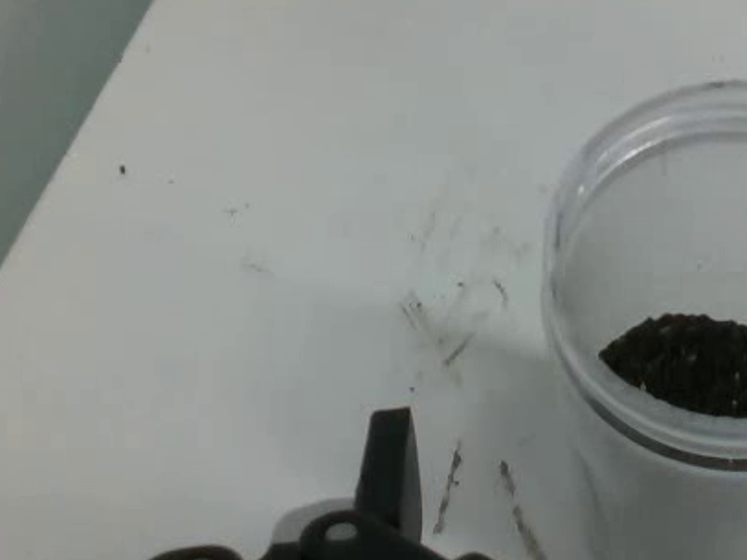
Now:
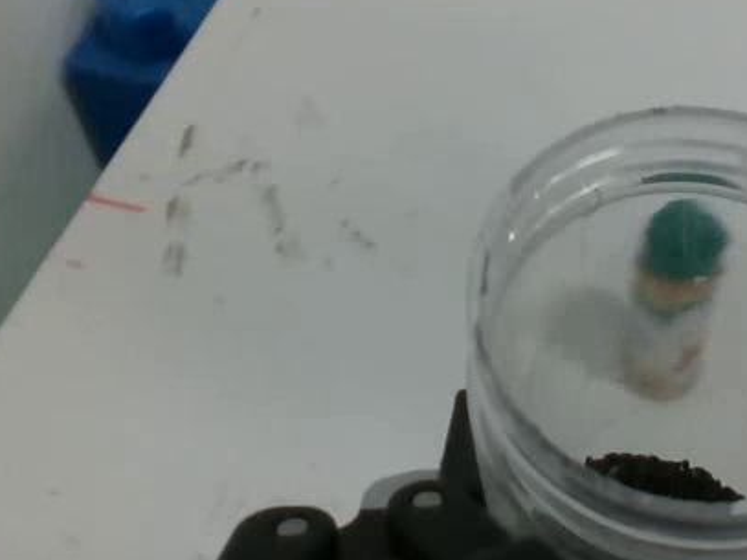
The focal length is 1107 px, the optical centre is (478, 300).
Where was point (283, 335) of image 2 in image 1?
[493, 26]
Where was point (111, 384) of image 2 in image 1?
[285, 84]
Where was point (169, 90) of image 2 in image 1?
out of view
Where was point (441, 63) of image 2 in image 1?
out of view
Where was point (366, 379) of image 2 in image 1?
[601, 83]
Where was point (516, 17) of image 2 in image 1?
out of view
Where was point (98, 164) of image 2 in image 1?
out of view
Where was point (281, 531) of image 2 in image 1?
on the gripper
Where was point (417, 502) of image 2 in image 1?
on the gripper
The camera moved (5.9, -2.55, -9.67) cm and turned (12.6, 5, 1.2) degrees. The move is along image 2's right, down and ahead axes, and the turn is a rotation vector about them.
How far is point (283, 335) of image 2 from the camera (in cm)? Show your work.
In image 1: (493, 26)
Lens distortion: small
With the camera's turn undone = (493, 26) rotated by (-12.6, -5, -1.2) degrees = (394, 275)
Parallax in x = 394 - 283 = 111 px
Pixels from centre = 394 - 478 = -84 px
Depth = (focal length * move right - pixels from centre * move ahead) / parallax = (1107 * 5.9 - (-84) * (-9.67)) / 111 = (6531.3 - 812.28) / 111 = 5719.02 / 111 = 51.5 cm
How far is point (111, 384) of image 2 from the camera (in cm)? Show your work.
In image 1: (285, 84)
Lens distortion: small
With the camera's turn undone = (285, 84) rotated by (-12.6, -5, -1.2) degrees = (186, 334)
Parallax in x = 186 - 111 = 75 px
Pixels from centre = 186 - 478 = -292 px
Depth = (focal length * move right - pixels from centre * move ahead) / parallax = (1107 * 5.9 - (-292) * (-9.67)) / 75 = (6531.3 - 2823.64) / 75 = 3707.66 / 75 = 49.4 cm
